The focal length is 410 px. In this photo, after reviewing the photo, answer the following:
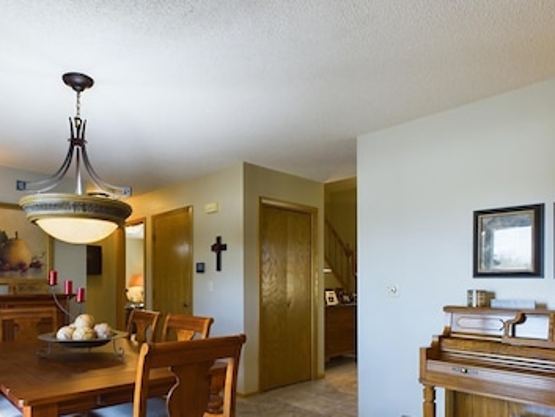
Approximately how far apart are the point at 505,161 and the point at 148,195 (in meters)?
4.08

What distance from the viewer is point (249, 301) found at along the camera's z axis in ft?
13.5

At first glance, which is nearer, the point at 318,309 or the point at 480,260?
the point at 480,260

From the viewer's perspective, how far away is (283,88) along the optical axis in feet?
9.09

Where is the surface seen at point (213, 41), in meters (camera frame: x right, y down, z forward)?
(-0.35, -0.82, 2.20)

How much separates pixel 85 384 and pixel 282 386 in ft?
10.5

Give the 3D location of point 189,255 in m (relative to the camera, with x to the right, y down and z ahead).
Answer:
(-1.06, 0.58, 4.72)

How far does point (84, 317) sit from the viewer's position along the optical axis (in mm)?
2293

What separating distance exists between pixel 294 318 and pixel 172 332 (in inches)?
85.3

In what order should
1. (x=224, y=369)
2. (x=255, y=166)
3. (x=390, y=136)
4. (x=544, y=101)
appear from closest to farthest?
(x=224, y=369), (x=544, y=101), (x=390, y=136), (x=255, y=166)

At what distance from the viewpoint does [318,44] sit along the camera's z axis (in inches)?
90.6

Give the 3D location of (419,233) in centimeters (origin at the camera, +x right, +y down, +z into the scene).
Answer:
(102, 22, 327)

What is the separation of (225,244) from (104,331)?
6.86 ft

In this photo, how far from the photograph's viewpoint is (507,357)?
2.37 metres

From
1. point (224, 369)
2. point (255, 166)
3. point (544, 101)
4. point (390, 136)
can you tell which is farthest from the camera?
point (255, 166)

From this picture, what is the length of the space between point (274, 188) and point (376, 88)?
1.95 m

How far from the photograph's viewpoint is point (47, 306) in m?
3.55

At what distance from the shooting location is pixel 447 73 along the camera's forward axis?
271 centimetres

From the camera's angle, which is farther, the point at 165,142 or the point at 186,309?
the point at 186,309

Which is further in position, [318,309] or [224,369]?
[318,309]

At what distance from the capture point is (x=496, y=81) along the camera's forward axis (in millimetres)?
2860

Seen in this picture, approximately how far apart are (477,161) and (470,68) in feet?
2.26

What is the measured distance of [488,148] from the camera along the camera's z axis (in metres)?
3.07
